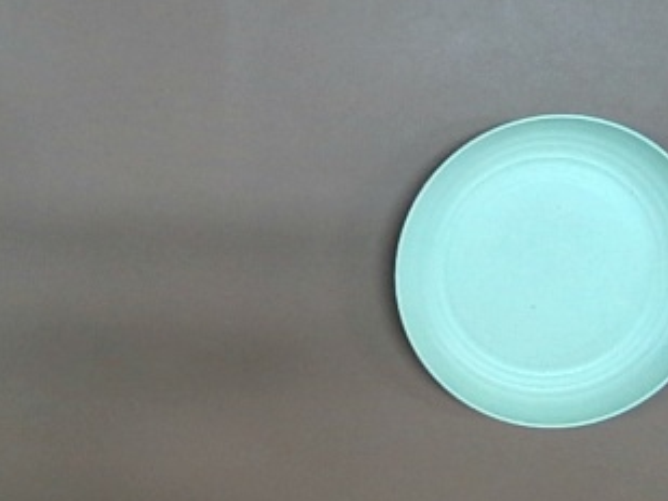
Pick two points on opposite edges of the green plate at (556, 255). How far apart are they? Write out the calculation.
True size ≈ 22.5 cm
Edges: (556, 115), (556, 426)
Size in pixels = 426 - 115 = 311 px
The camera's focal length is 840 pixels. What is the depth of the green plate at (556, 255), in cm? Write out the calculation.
Depth = focal length × true size / size in pixels = 840 × 22.5 / 311 = 60.8 cm
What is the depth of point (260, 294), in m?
0.627
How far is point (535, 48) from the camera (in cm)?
58.8
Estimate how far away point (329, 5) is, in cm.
59.2
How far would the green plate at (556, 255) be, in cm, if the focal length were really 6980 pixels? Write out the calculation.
Depth = focal length × true size / size in pixels = 6980 × 22.5 / 311 = 505.0 cm
